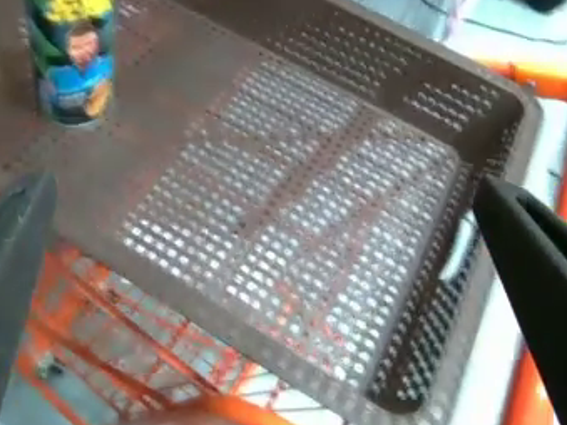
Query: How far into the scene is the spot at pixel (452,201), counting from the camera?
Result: Around 51.9 cm.
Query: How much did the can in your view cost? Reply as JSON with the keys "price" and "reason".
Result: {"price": null, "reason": "I can't tell what the can cost from the photo."}
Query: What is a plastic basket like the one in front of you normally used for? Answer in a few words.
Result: Holding or carrying items
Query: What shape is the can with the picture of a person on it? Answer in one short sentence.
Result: It is cylindrical.
